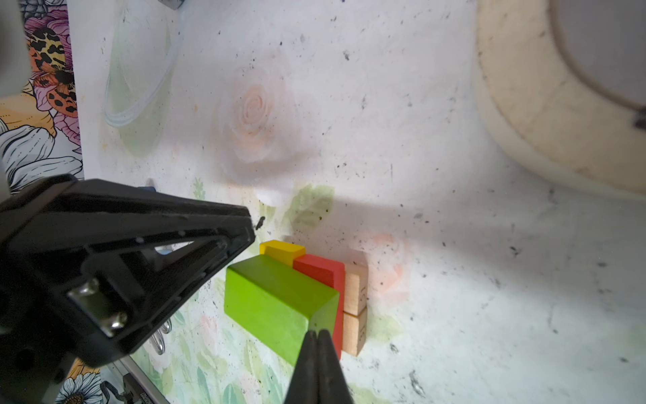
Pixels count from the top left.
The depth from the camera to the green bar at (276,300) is 0.111 m.
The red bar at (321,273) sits 0.130 m from the camera.
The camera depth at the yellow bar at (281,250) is 0.147 m.
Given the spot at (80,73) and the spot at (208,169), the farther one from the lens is the spot at (80,73).
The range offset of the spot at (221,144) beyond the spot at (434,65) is 0.101 m.
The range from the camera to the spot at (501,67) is 0.075 m.
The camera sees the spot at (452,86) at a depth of 0.112 m.
